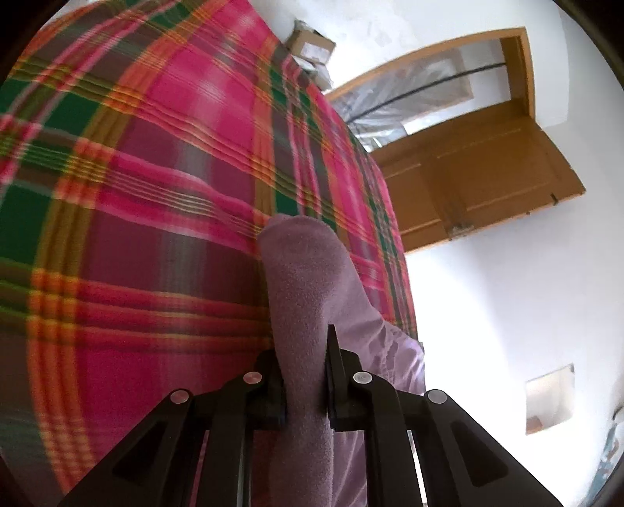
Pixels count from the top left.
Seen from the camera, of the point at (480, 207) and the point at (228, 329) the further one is the point at (480, 207).
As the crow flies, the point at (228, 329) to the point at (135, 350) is two inches.
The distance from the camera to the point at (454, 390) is forty-nine inches.
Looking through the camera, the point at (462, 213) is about fifty inches away.
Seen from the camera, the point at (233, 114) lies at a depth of seven inches.
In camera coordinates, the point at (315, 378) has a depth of three inches.
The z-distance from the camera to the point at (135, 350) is three inches.
